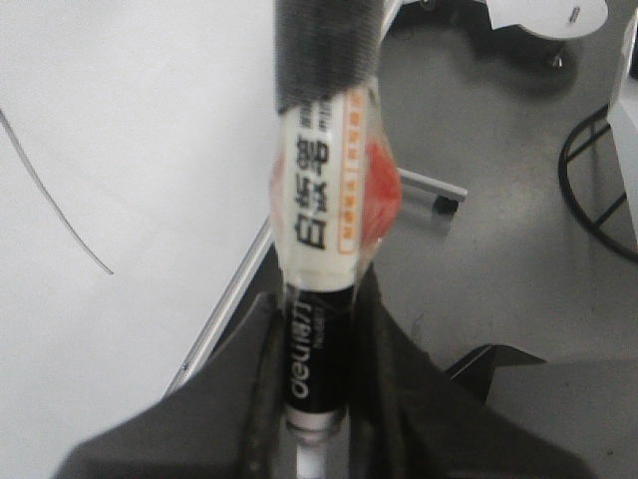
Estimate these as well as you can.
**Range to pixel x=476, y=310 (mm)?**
1141 mm

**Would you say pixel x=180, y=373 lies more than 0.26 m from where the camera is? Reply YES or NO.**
YES

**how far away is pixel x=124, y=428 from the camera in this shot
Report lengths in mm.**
63 mm

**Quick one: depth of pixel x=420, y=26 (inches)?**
65.2 in

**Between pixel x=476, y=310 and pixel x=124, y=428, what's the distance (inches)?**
45.7 in

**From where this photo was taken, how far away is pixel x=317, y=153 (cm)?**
8.3 cm

